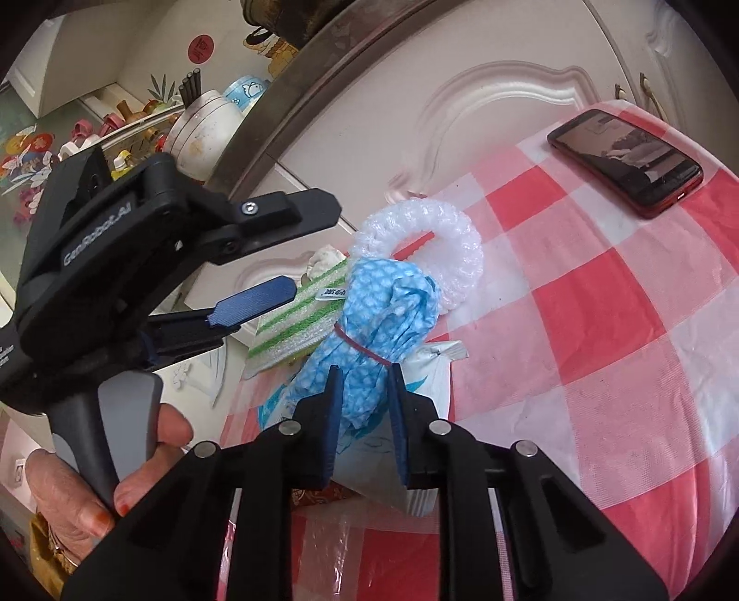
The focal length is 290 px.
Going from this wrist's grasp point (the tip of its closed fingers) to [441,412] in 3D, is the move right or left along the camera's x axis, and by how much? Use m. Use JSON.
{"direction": "right", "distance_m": 0.037}

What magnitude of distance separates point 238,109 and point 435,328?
1.293ft

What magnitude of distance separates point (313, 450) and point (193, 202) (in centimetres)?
7.8

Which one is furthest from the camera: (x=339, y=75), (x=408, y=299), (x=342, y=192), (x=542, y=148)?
(x=342, y=192)

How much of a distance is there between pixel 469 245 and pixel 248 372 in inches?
8.10

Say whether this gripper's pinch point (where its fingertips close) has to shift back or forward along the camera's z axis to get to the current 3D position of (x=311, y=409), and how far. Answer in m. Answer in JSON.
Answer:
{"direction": "back", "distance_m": 0.039}

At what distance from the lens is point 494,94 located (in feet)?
0.67

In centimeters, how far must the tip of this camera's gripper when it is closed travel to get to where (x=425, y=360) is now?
3.0

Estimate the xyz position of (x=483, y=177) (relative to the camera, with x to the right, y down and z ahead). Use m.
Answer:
(0.110, -0.115, 0.230)

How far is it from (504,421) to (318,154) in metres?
0.30

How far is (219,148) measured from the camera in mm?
301

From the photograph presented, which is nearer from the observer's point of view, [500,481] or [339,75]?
[500,481]

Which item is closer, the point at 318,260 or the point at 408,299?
the point at 408,299

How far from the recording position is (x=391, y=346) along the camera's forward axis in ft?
0.41

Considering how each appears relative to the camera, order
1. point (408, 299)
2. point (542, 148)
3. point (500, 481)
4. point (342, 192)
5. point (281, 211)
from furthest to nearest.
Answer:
1. point (342, 192)
2. point (542, 148)
3. point (408, 299)
4. point (281, 211)
5. point (500, 481)

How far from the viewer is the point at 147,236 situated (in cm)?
6.1

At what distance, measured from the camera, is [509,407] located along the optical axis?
0.11 m

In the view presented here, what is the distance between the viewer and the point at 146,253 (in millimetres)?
66

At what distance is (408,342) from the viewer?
12.5cm

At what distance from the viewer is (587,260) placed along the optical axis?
115mm

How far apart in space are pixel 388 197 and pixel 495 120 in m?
0.15

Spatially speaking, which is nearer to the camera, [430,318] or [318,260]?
[430,318]

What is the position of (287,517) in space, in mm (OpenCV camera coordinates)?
(-17, 48, 47)

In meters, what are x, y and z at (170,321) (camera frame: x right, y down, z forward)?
(-0.114, 0.011, 0.136)

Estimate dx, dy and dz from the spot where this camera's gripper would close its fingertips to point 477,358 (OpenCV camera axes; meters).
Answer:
(0.058, -0.006, 0.011)

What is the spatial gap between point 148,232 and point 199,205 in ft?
0.06

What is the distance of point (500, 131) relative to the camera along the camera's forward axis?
0.23m
